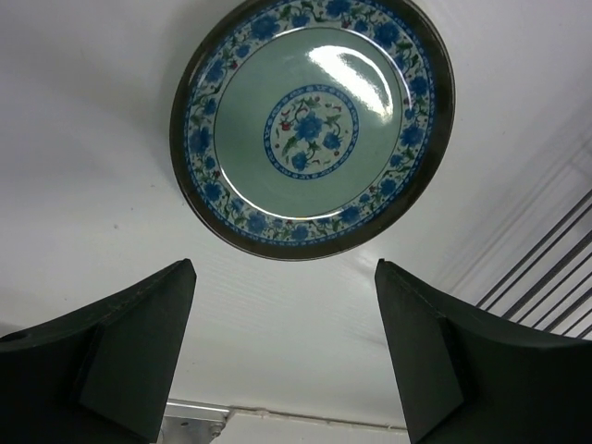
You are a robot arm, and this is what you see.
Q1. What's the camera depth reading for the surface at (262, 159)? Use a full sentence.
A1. The distance between the lens and the surface at (262, 159) is 19.7 cm.

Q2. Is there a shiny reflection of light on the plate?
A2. Yes, there is.

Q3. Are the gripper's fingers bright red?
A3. No, they are black.

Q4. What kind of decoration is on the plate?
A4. It has a floral pattern in its center and around its border.

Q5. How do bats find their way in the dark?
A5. Many bats make high-pitched sounds and listen for the echoes.

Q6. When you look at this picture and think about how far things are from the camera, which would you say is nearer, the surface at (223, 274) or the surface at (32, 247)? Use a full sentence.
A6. Of the two, the surface at (223, 274) and the surface at (32, 247), the one nearest the camera is the surface at (32, 247).

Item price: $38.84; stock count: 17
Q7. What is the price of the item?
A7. $38.84

